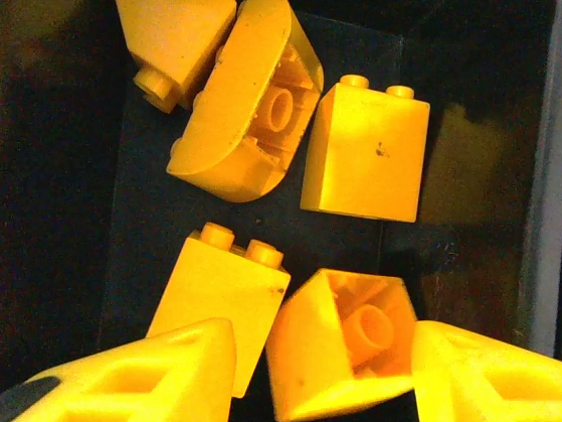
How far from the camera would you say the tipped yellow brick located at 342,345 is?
The tipped yellow brick located at 342,345 is at a depth of 4 in.
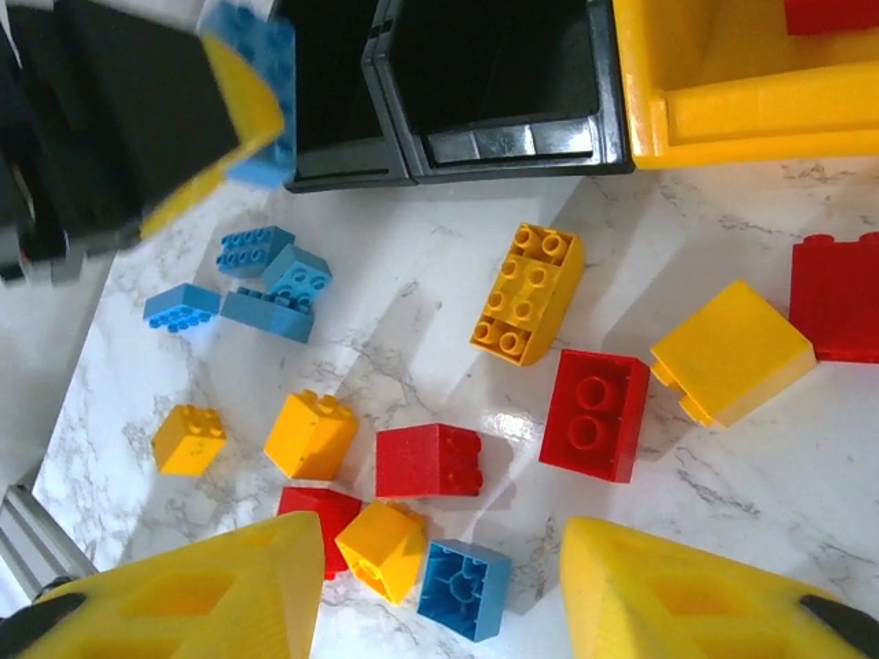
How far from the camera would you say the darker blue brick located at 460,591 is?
The darker blue brick located at 460,591 is at a depth of 9 in.
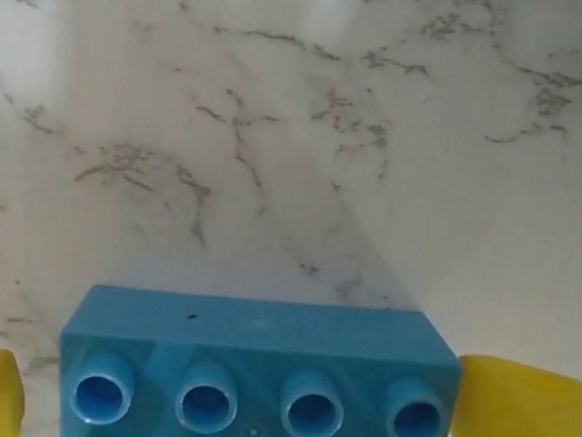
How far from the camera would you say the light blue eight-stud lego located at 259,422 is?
The light blue eight-stud lego located at 259,422 is at a depth of 3 in.
